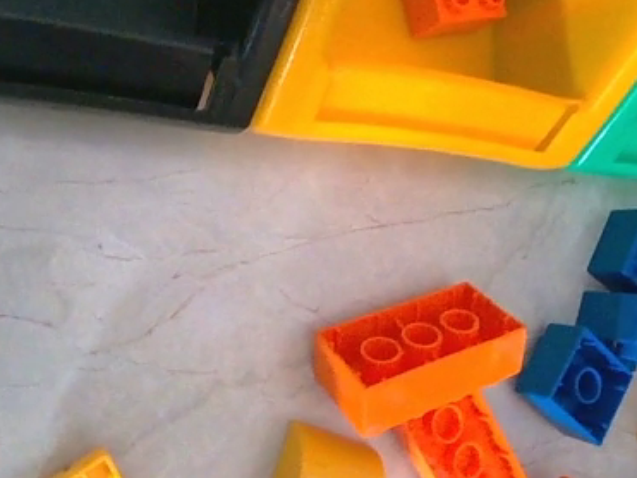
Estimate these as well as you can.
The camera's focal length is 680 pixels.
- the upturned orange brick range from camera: 0.216 metres
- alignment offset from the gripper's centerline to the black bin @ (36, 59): 0.071 metres left, then 0.022 metres up
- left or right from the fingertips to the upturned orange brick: right
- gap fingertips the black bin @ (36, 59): 0.120 metres
